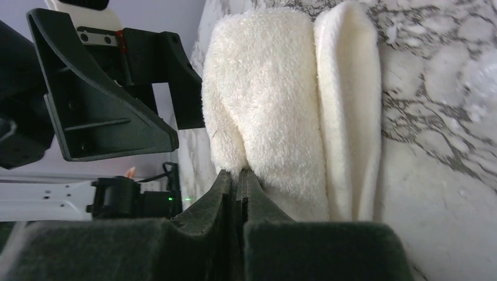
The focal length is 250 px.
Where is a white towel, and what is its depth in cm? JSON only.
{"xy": [349, 74], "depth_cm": 12.3}
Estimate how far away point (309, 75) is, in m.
0.125
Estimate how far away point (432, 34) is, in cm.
10.7
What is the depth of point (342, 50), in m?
0.121
